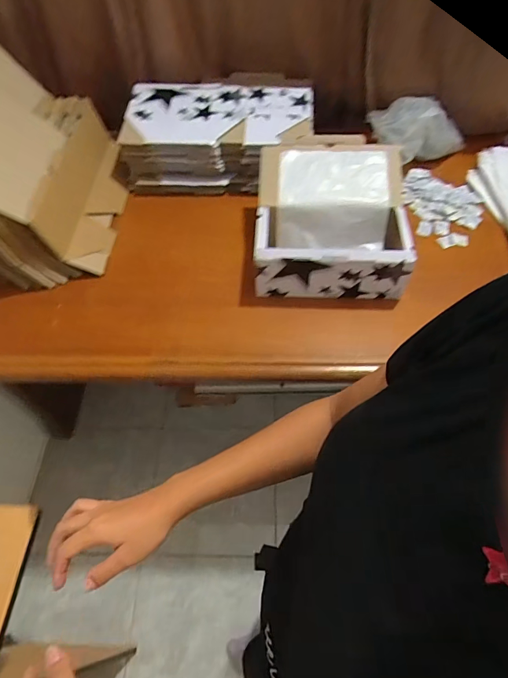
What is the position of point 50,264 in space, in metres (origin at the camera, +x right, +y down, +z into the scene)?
(-0.404, -0.147, 0.798)

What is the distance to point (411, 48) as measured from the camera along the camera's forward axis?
3.066 feet

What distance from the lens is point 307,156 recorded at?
0.837 m

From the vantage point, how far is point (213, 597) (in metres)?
1.178

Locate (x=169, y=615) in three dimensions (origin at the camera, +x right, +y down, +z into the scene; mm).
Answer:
(-239, 778, 1137)

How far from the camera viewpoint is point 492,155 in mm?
989

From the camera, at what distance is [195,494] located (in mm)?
420

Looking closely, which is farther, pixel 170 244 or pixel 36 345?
pixel 170 244

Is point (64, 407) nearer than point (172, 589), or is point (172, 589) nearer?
point (172, 589)

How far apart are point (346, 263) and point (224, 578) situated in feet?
3.301

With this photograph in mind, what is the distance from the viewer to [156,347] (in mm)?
738

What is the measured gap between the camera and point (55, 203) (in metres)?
0.818

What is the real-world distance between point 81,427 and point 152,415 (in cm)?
23.9

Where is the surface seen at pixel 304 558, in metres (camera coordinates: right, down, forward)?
(0.056, 0.243, 0.448)

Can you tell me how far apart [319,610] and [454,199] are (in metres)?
0.901

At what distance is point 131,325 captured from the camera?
2.506 feet

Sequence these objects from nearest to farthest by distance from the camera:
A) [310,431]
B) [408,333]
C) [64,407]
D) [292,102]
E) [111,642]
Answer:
1. [310,431]
2. [408,333]
3. [292,102]
4. [111,642]
5. [64,407]

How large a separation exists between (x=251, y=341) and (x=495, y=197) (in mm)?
691

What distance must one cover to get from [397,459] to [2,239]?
0.747m

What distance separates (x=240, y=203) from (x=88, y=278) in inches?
15.91

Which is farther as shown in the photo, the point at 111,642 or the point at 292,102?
the point at 111,642

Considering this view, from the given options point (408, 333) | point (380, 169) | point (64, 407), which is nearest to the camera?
point (408, 333)

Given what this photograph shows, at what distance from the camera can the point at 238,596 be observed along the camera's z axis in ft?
3.886
